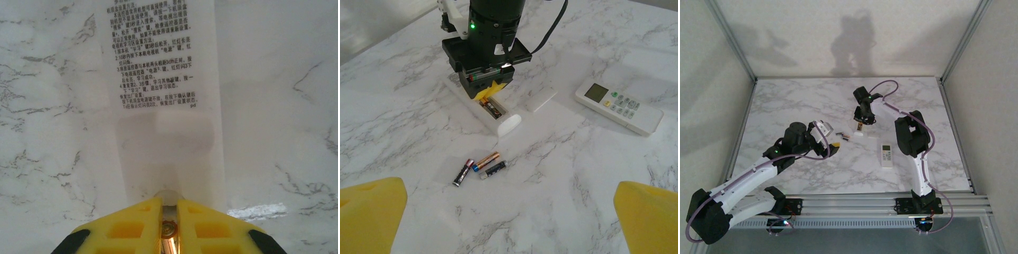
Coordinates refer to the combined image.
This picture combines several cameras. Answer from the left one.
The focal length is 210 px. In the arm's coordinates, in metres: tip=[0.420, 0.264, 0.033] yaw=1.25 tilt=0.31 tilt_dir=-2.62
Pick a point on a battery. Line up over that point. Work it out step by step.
Battery: pixel (169, 232)
Spot straight below the gripper: (172, 204)
Error right in the image: about 0.000 m
Error up in the image: about -0.009 m
Image right, in the arm's axes = (cos(yaw), sin(yaw)) = (cos(1.25), sin(1.25)) = (0.315, 0.949)
Image up, in the arm's axes = (-sin(yaw), cos(yaw)) = (-0.949, 0.315)
Move = error right * image right + error up * image up = 0.000 * (0.315, 0.949) + (-0.009) * (-0.949, 0.315) = (0.009, -0.003) m
New position = tip + move = (0.420, 0.264) + (0.009, -0.003) = (0.429, 0.261) m
Length of the move = sqrt(0.009^2 + (-0.003)^2) = 0.009 m
Lined up before moving (within 0.02 m)? 0.009 < 0.02, so yes
